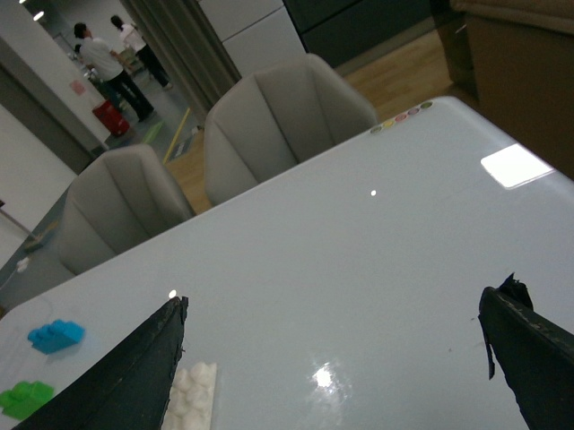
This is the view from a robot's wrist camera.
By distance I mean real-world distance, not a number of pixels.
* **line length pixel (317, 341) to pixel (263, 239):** 266 mm
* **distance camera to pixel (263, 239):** 687 mm
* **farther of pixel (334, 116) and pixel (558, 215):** Pixel (334, 116)
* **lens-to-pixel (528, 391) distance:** 82 mm
